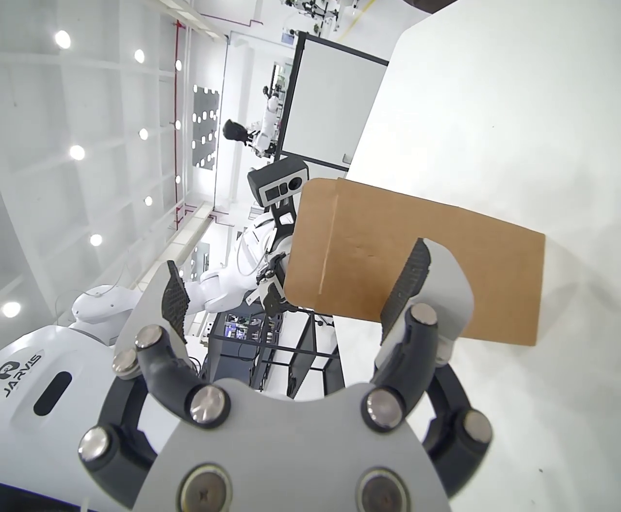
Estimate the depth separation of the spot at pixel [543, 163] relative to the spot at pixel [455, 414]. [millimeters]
97
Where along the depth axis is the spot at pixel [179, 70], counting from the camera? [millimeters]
5429
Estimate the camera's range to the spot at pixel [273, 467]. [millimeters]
49
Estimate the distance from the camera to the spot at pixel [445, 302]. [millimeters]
80
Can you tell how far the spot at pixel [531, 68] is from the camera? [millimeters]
183
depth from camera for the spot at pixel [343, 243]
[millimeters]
136
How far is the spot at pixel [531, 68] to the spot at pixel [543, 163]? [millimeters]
99
